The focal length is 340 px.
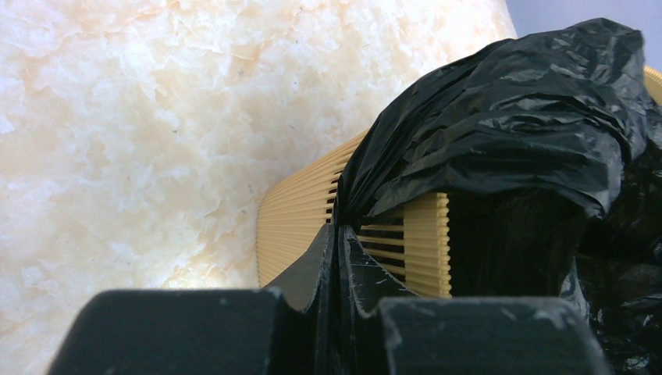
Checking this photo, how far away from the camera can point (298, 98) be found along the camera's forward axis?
1.368 ft

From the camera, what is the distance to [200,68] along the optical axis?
1.195 feet

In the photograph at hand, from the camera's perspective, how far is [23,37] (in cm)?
29.5

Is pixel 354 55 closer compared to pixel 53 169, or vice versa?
pixel 53 169

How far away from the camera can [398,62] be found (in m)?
0.50

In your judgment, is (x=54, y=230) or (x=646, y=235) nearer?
(x=646, y=235)

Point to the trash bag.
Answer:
(500, 133)

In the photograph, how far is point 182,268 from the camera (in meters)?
0.34

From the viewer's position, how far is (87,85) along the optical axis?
0.31 m

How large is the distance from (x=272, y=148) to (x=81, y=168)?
0.18 metres

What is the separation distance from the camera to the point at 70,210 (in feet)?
0.98

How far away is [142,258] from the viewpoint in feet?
1.06

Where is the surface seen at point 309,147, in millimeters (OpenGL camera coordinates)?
(-33, 50, -418)

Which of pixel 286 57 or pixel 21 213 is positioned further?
pixel 286 57

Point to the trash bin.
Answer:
(304, 219)

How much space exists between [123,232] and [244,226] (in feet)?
0.38

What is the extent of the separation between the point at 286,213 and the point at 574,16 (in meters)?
0.69

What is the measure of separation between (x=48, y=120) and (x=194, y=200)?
14.2 cm

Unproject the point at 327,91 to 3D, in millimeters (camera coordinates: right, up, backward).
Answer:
(-12, 125, -438)
